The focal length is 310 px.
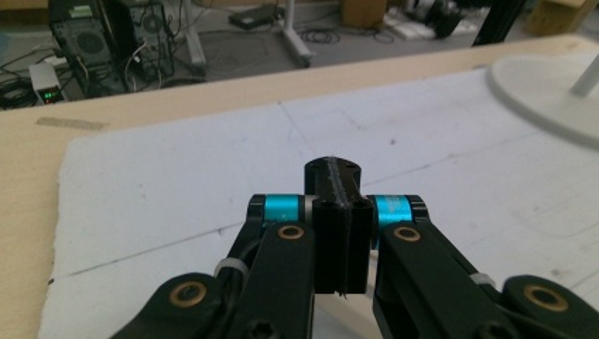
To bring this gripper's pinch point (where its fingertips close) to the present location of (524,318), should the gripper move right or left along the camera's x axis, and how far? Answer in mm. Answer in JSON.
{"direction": "right", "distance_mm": 26}

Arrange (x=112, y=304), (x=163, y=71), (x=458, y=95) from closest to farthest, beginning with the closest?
(x=112, y=304), (x=458, y=95), (x=163, y=71)

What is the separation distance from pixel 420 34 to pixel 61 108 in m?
2.288

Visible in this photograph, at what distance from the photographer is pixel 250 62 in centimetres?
167.9

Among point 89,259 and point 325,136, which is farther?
point 325,136

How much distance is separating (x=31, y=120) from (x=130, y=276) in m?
0.213

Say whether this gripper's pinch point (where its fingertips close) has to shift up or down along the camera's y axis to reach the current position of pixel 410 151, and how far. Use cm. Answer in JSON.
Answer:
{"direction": "up", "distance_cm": 2.2}

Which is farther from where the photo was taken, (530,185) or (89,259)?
(530,185)

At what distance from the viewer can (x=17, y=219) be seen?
0.671ft

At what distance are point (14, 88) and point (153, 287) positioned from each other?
1.634 metres

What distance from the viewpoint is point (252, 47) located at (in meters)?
1.817

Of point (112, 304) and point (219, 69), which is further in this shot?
point (219, 69)

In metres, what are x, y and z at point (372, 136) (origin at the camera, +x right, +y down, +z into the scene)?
(0.072, -0.031, 0.296)

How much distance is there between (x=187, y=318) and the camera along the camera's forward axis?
48 mm

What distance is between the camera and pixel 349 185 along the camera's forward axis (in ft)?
0.288

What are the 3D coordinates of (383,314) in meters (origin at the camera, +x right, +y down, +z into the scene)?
(0.019, 0.033, 0.069)

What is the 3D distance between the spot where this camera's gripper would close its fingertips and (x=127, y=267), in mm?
146

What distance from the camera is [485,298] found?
1.96 inches

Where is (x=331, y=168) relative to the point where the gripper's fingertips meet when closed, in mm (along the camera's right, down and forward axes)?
(0, -7, -14)

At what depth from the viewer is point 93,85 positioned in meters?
1.276

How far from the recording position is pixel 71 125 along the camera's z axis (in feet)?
0.928

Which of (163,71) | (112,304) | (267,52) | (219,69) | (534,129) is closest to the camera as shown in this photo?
(112,304)

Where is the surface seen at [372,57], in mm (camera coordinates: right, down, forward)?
(450, -676, 1855)

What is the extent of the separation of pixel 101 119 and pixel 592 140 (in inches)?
19.32

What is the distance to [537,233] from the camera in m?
0.229

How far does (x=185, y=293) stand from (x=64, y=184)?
229 mm
